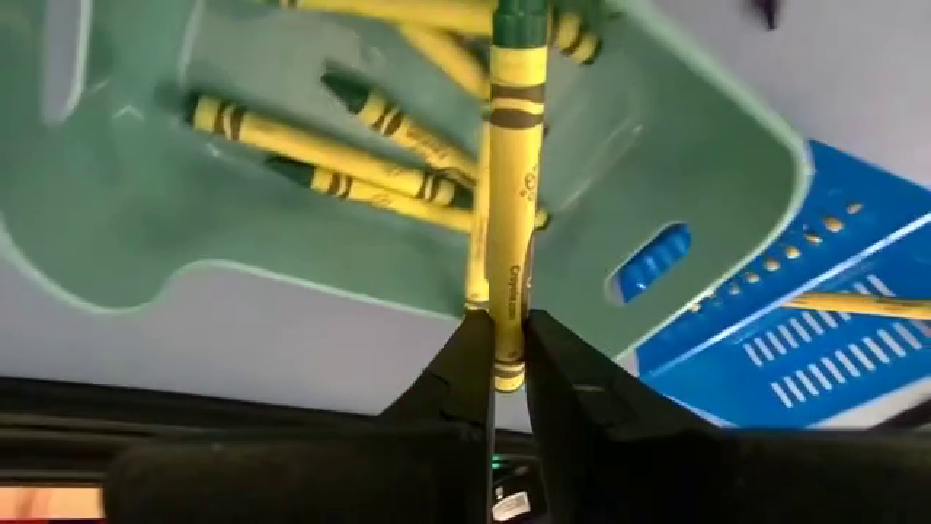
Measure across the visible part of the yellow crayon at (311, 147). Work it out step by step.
Real size ≈ 8.2 cm
Endpoints: (192, 109), (460, 195)
Size in the image = sqrt((460 - 192)^2 + (195 - 109)^2) = 281 px
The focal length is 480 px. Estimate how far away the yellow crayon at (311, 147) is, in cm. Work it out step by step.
Depth = focal length * real size / size in the image = 480 * 8.2 / 281 = 14.0 cm
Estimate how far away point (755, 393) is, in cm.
26.9
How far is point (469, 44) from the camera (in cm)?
12.6
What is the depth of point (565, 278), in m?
0.161
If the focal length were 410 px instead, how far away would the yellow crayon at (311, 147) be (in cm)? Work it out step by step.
Depth = focal length * real size / size in the image = 410 * 8.2 / 281 = 12.0 cm
